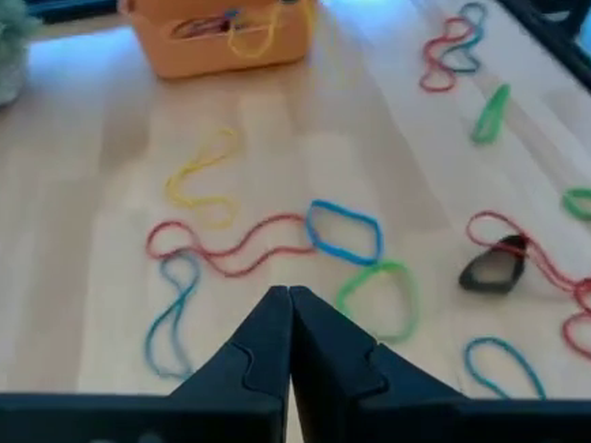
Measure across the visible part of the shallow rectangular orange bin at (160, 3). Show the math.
True span ≈ 17.7 cm
Opposite edges: (134, 29), (311, 29)
Span in the image = 311 - 134 = 177 px
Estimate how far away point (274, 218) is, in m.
0.355
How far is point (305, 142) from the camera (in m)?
0.405
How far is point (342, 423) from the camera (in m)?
0.064
